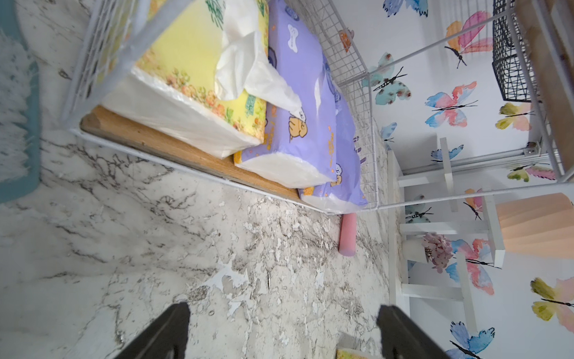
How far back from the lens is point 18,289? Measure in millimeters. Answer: The camera is 103 millimeters from point 18,289.
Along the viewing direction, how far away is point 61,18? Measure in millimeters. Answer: That's 130 millimeters.
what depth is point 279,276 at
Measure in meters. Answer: I'd say 0.251 meters.
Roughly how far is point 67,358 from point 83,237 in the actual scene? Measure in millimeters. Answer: That's roughly 55 millimeters.
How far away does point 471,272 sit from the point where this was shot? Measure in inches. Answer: Estimated at 25.6 inches.
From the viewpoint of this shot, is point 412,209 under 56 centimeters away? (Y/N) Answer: N
